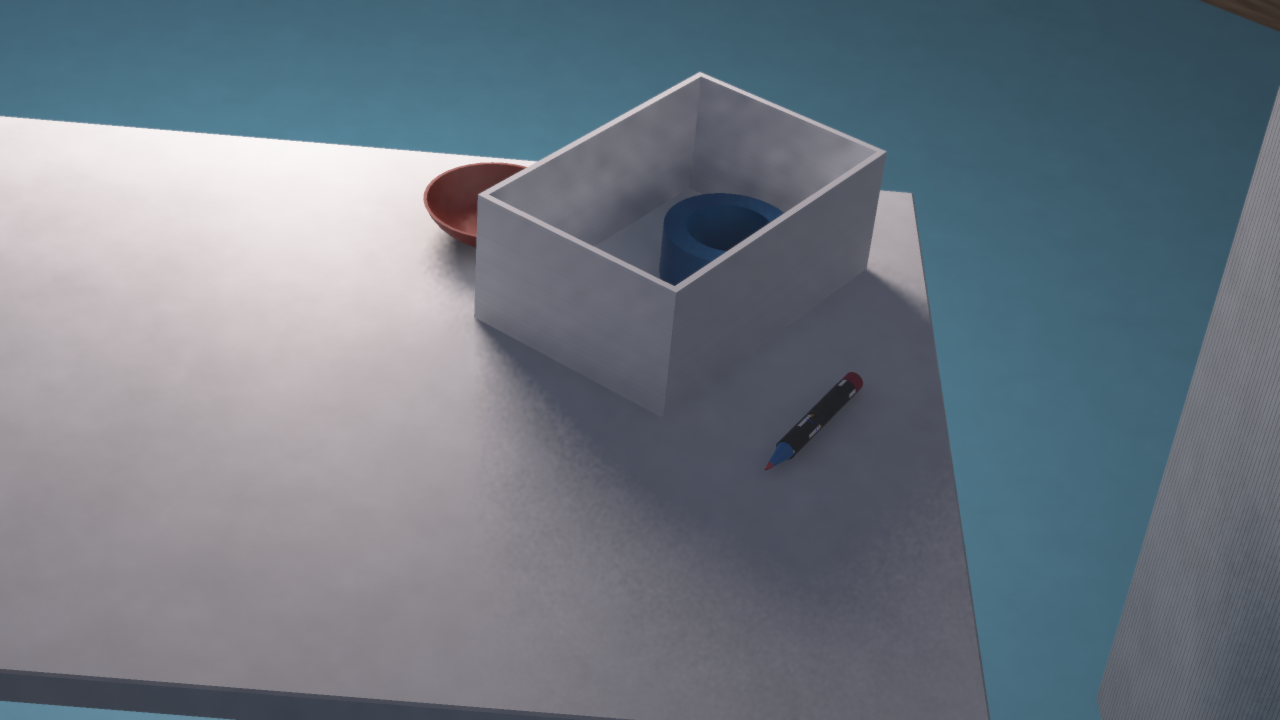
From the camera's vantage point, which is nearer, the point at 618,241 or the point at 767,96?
the point at 618,241

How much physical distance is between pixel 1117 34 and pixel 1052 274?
892 millimetres

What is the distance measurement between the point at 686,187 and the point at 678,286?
35.8cm

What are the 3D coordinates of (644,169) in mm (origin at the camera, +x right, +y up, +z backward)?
(4, 170, -1751)

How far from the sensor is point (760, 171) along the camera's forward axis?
1.768 m

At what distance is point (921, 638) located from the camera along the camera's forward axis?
136.6cm

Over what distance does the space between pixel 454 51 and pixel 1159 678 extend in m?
1.869

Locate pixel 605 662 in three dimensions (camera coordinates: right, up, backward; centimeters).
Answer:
(-2.3, -20.5, -132.4)

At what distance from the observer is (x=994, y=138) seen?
3.322 metres

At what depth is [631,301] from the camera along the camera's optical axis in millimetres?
1512

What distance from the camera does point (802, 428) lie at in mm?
1523

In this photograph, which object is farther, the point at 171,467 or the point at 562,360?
the point at 562,360

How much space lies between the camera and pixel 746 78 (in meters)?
3.431

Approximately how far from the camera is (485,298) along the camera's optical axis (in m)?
1.621

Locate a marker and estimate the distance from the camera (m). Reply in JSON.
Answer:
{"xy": [816, 419], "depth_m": 1.536}

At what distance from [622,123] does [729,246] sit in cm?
15.0

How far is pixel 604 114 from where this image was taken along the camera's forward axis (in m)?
3.288

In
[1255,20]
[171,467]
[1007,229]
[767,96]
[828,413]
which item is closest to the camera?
[171,467]
